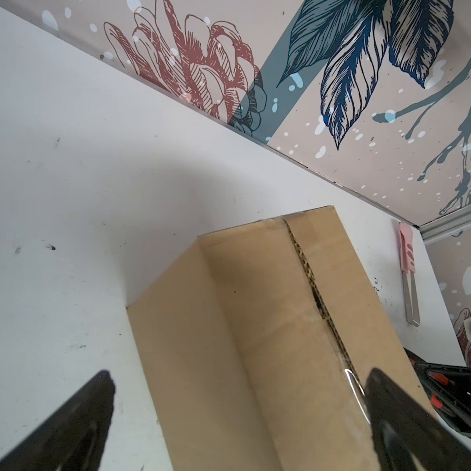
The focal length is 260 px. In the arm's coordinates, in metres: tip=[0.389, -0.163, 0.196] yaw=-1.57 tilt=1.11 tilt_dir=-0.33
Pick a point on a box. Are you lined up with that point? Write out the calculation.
Box: at (242, 326)
Where the gripper would land if it went straight down: (119, 394)
Gap right in the image ≈ 0.017 m
Gap up in the image ≈ 0.024 m
Image right, in the arm's axes = (cos(yaw), sin(yaw)) = (cos(-1.57), sin(-1.57)) = (0.001, -1.000)
Image up, in the arm's axes = (-sin(yaw), cos(yaw)) = (1.000, 0.001)
Move = gap right × image right + gap up × image up = 0.017 × (0.001, -1.000) + 0.024 × (1.000, 0.001) = (0.024, -0.017) m
Goal = tip + move = (0.389, -0.163) + (0.024, -0.017) = (0.413, -0.180) m
Length of the move = √(0.024² + (-0.017)²) = 0.029 m
Lined up (within 0.02 m)? 0.029 ≥ 0.02, so no
